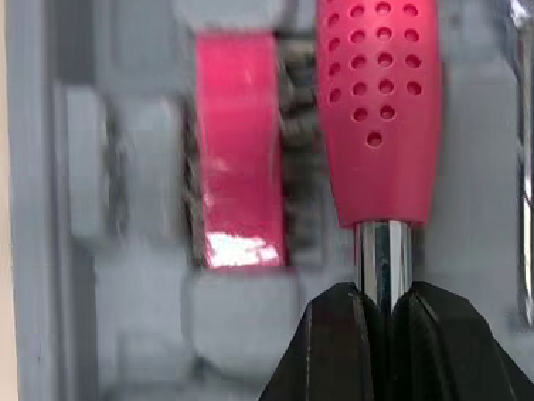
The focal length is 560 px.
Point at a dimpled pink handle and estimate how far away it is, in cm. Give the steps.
Pixel: (380, 67)
Edges: (319, 65), (439, 65)
Span in pixels = 439 - 319 = 120 px
Actual span ≈ 2.1 cm
Distance = focal length · actual span / span in pixels = 560 · 2.1 / 120 = 9.8 cm
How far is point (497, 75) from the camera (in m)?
0.11
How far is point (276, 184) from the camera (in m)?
0.11
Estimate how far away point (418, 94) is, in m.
0.10
